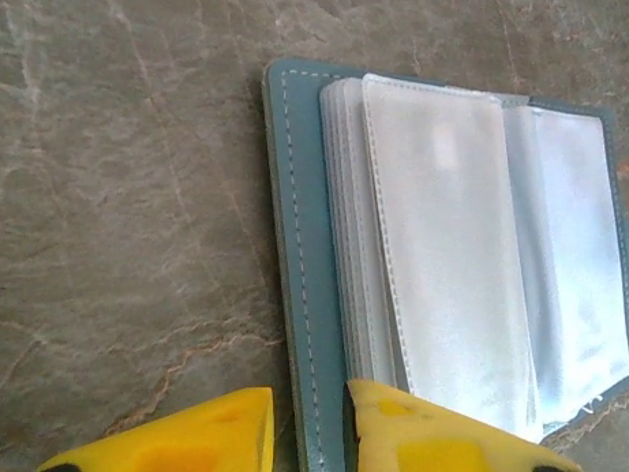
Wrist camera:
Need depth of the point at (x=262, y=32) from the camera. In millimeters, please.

115 millimeters.

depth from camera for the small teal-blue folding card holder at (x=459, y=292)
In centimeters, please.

13.0 centimeters.

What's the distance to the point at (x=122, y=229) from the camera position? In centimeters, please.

9.3 centimeters.

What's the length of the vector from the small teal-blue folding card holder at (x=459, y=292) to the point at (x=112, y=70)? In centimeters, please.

9.0 centimeters.

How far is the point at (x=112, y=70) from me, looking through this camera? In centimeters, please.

9.4 centimeters.

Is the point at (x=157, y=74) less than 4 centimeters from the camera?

No.

